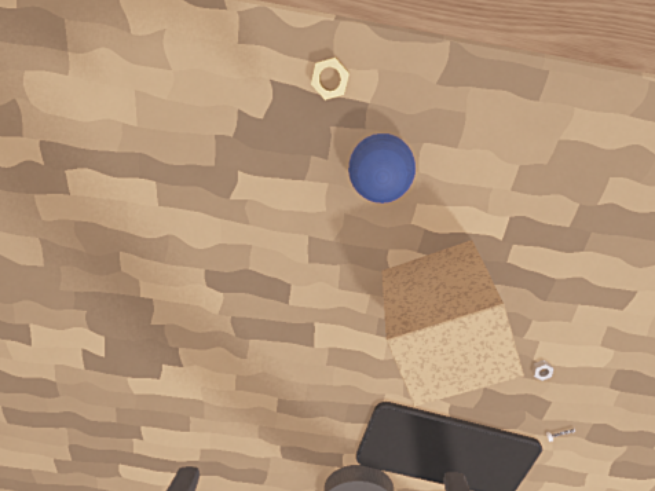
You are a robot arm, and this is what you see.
<question>Please give the three-axis offset from the jaws to the nut at column 318, row 83.
Options: left by 13 mm; down by 95 mm; forward by 199 mm | left by 13 mm; up by 95 mm; forward by 199 mm</question>
<answer>left by 13 mm; up by 95 mm; forward by 199 mm</answer>
<question>How far should the end effector advance along its axis to be level with the phone?
Options: 476 mm | 202 mm | 310 mm</question>
<answer>202 mm</answer>
<question>Suppose you drive the end effector forward by 400 mm. Would you still come up short of the nut at column 544, row 373?
Options: Yes | No</question>
<answer>No</answer>
<question>How far should you strafe to line up with the phone?
Options: right by 85 mm | left by 85 mm</question>
<answer>right by 85 mm</answer>
<question>Tell me the sideways offset of the bolt relative to the end effector.
Options: left by 178 mm | right by 178 mm</question>
<answer>right by 178 mm</answer>
